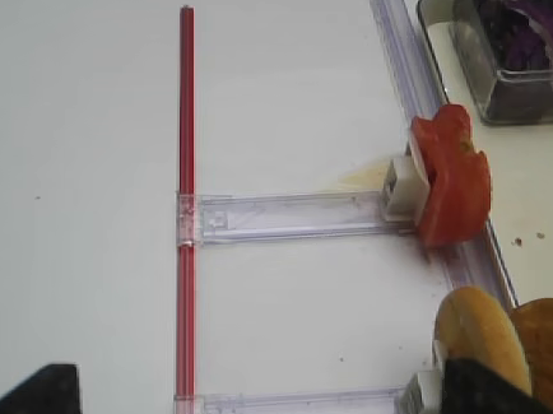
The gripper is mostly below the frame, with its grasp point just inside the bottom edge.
Figure out whether the bun halves near (543, 366) lies left or right of the hand.
[A] right [B] left
[A]

how far do the fingers have to go forward to get to the bun halves near (543, 366)
[A] 8.6 centimeters [B] 24.9 centimeters [C] 14.6 centimeters
[C]

